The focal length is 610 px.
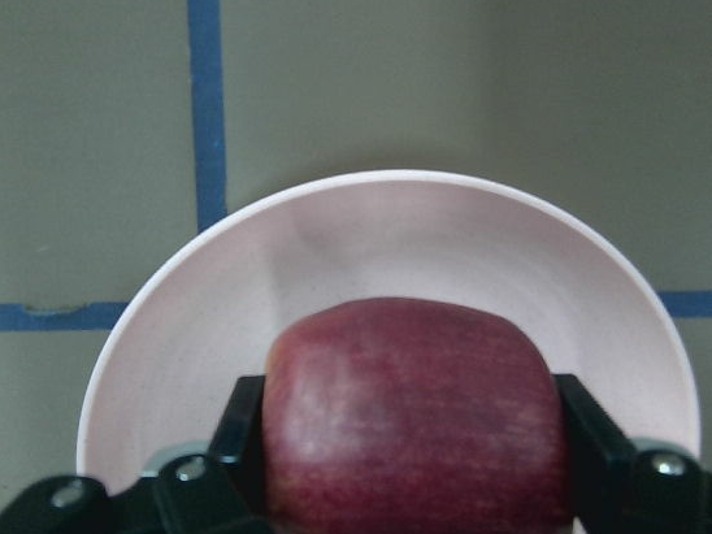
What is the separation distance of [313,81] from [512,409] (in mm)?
120

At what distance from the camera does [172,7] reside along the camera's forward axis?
0.19 metres

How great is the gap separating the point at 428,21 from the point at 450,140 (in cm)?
3.8

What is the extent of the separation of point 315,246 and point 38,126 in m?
0.10

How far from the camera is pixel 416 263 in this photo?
0.20 metres

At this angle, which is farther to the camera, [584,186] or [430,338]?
[584,186]

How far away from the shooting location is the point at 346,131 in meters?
0.20

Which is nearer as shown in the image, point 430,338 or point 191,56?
point 430,338

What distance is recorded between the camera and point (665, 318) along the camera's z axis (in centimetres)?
18.5

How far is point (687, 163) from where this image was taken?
204 millimetres

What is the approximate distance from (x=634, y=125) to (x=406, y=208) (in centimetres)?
8.5

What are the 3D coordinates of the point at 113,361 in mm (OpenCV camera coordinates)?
(-72, 28, 183)

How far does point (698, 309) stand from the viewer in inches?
8.51

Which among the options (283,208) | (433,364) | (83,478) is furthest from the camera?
(283,208)

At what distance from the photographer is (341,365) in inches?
5.08

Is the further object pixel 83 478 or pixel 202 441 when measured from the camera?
pixel 202 441

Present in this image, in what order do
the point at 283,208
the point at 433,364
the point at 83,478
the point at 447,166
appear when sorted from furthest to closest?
the point at 447,166, the point at 283,208, the point at 433,364, the point at 83,478

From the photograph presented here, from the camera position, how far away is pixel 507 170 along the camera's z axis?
0.20 meters

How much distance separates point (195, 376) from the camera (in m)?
0.20

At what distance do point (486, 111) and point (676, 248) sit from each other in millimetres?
83

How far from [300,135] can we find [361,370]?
0.10 m

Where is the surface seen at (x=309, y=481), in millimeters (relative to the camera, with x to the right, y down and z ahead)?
(-9, 41, 118)

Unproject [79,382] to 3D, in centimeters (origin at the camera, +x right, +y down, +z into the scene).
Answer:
(-9.6, 4.0, 21.3)
